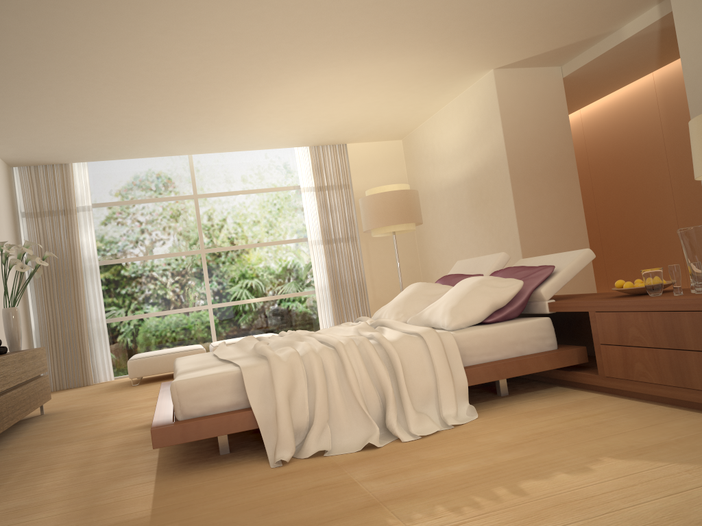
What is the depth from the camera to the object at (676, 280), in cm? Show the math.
Edge pixels: (674, 264), (677, 295)
True size across the view ≈ 15.9 cm
Size in pixels = √((677 - 674)² + (295 - 264)²) = 31 px
Focal length ≈ 610 px
Depth = focal length × true size / size in pixels = 610 × 15.9 / 31 = 312.9 cm
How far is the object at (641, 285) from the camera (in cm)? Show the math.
Edge pixels: (615, 283), (670, 283)
True size across the view ≈ 31.3 cm
Size in pixels = 670 - 615 = 55 px
Depth = focal length × true size / size in pixels = 610 × 31.3 / 55 = 347.1 cm
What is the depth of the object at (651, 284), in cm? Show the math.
Edge pixels: (652, 268), (652, 296)
True size across the view ≈ 14.8 cm
Size in pixels = 296 - 268 = 28 px
Depth = focal length × true size / size in pixels = 610 × 14.8 / 28 = 322.4 cm
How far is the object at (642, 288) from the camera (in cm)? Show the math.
Edge pixels: (612, 290), (671, 282)
True size across the view ≈ 33.6 cm
Size in pixels = √((671 - 612)² + (290 - 282)²) = 60 px
Depth = focal length × true size / size in pixels = 610 × 33.6 / 60 = 341.6 cm
